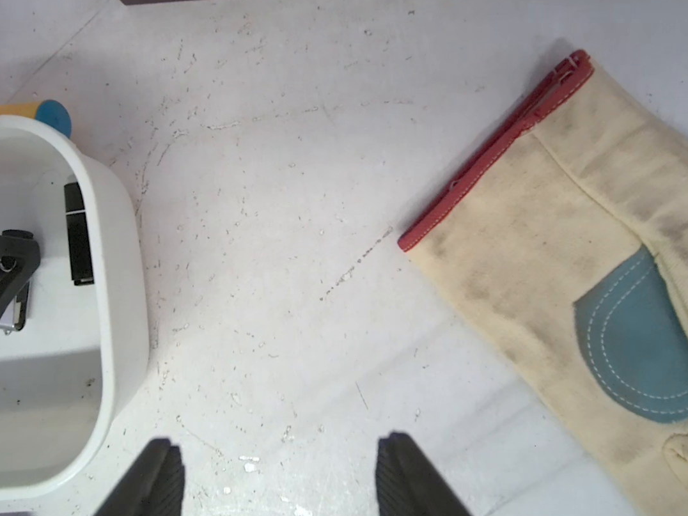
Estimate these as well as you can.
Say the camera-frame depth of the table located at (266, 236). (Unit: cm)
24.3 centimetres, roughly.
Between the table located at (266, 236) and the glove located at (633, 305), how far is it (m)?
Somewhere around 0.186 metres.
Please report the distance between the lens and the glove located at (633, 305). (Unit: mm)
Close to 239 millimetres.
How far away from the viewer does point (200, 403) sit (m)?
About 0.247 metres from the camera.
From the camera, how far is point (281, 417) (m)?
Point (281, 417) sits about 0.247 metres away.
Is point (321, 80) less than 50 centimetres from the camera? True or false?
true
